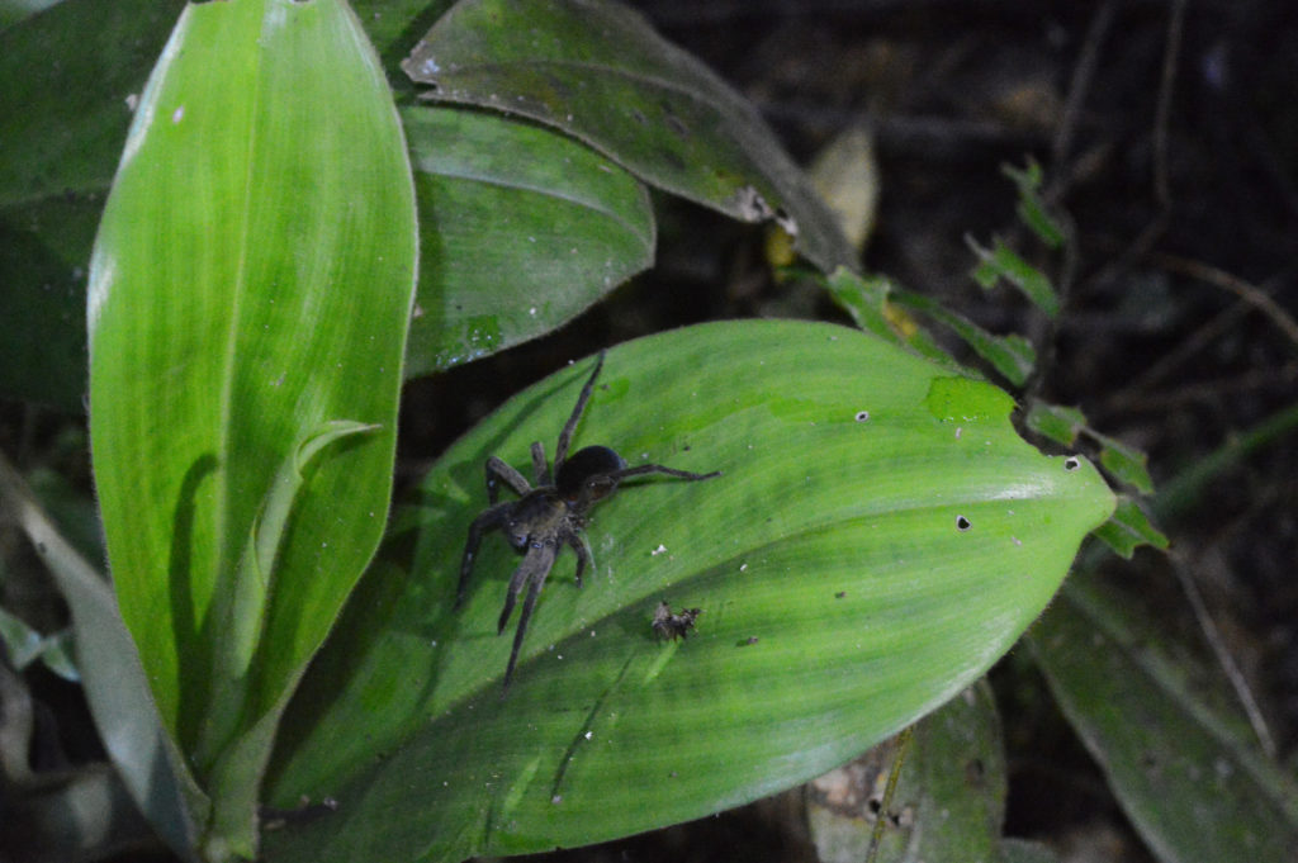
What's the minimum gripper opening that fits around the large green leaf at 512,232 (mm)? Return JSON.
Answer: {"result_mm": 52}
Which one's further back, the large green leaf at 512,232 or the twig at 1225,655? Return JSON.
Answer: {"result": "twig"}
